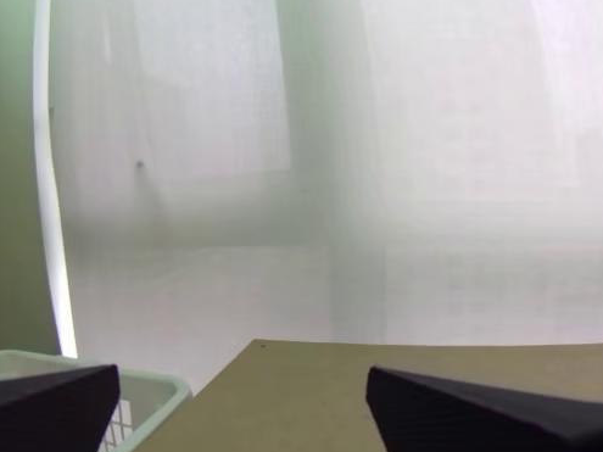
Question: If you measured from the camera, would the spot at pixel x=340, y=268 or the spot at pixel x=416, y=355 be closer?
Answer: The spot at pixel x=416, y=355, by the look of it.

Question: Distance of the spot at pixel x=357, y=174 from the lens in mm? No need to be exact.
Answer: That's 590 mm.

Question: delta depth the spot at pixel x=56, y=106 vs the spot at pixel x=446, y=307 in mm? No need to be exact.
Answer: Roughly 101 mm farther from the camera.

